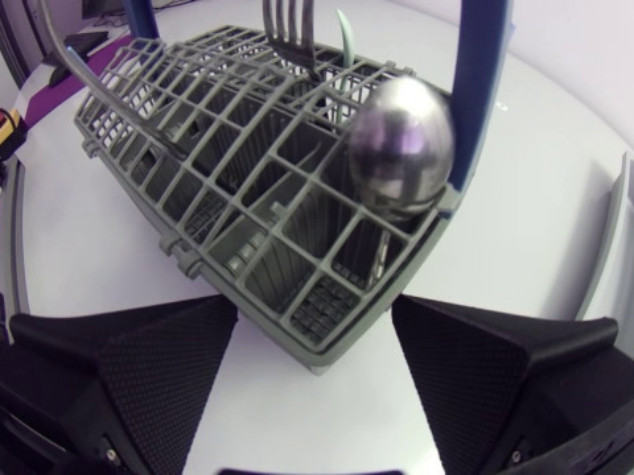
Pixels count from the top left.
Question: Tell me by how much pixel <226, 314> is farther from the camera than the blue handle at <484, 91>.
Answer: ~2.1 cm

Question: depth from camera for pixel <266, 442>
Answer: ~15.8 cm

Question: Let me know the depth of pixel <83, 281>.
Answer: ~21.3 cm

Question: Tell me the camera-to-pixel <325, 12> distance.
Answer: ~51.1 cm

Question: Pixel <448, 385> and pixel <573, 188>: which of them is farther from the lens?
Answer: pixel <573, 188>

